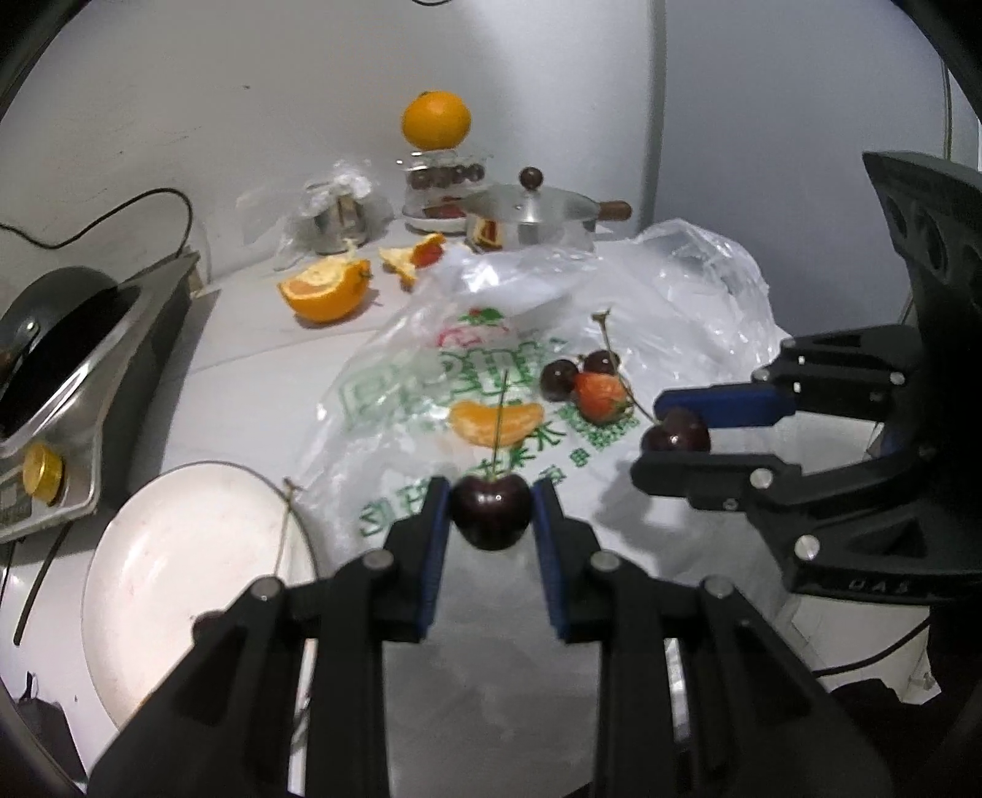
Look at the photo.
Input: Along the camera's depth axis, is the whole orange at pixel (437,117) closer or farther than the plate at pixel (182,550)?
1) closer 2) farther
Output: 2) farther
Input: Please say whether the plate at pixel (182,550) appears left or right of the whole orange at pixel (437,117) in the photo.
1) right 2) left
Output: 2) left
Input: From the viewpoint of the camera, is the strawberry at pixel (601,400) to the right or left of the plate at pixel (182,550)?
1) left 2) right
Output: 2) right
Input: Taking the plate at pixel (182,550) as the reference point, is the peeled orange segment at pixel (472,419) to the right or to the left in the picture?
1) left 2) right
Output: 2) right
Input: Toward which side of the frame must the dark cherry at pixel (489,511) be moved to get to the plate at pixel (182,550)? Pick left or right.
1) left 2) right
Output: 1) left
